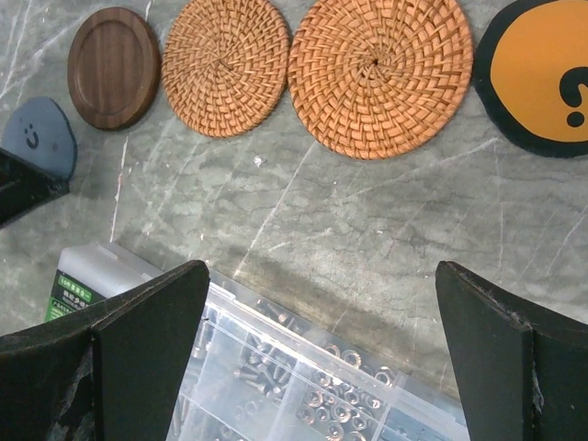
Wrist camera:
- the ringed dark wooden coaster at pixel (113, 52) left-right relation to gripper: left
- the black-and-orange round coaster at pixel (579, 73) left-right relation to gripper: right
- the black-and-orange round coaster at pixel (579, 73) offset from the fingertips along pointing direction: 9.7 centimeters
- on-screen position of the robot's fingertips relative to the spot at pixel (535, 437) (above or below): above
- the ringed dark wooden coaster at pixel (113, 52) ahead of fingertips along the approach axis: 20.0 centimeters
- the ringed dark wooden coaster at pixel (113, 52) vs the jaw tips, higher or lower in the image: higher
